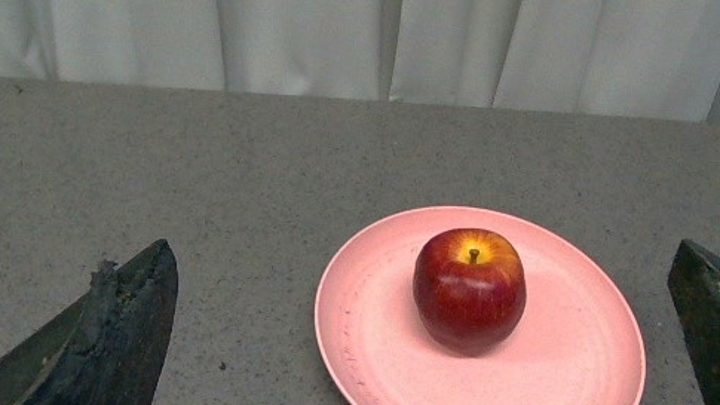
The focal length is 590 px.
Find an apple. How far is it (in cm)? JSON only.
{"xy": [468, 272], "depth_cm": 38.3}
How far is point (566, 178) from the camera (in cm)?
61.2
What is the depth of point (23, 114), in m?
0.66
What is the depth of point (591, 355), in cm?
41.5
